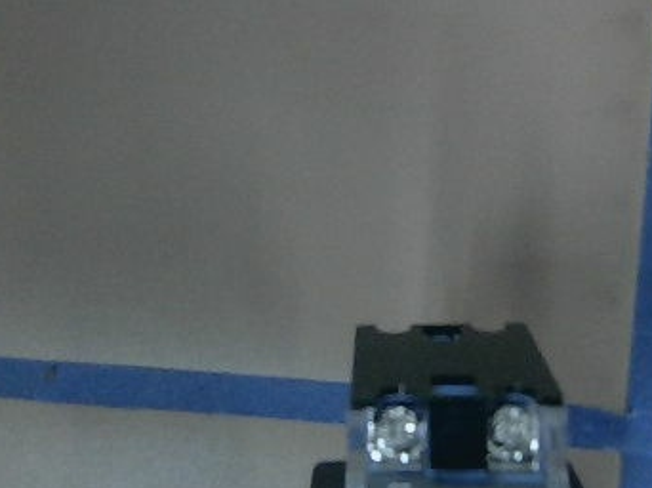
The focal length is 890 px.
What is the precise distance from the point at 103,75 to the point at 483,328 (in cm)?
10.5

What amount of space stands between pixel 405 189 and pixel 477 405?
82 millimetres

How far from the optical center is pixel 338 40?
19.9 cm

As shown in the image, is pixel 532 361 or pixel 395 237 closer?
pixel 532 361

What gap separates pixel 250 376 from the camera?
8.18 inches

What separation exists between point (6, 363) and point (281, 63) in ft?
0.315

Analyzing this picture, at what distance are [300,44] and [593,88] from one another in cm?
6.7

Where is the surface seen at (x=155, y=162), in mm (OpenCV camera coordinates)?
(-39, -19, 207)

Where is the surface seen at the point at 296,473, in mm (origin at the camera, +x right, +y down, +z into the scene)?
(-7, 53, 208)

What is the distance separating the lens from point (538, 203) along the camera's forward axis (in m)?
0.196

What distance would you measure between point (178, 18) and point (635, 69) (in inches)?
4.10

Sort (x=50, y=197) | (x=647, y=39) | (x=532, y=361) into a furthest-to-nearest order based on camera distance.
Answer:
(x=50, y=197) > (x=647, y=39) > (x=532, y=361)

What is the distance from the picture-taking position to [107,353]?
212 mm

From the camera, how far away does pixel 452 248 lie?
199 millimetres

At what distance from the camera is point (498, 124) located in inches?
7.71

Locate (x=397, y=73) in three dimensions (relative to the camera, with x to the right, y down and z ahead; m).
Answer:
(0.016, -0.039, 0.198)

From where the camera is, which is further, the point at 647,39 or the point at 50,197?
the point at 50,197

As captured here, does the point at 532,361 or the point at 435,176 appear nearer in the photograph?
the point at 532,361

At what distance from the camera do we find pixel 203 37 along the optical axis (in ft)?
0.665

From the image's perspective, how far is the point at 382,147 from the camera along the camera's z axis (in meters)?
0.199

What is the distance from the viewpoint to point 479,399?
0.125 metres

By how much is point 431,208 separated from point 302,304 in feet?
0.121

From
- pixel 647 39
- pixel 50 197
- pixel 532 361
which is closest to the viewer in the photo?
pixel 532 361
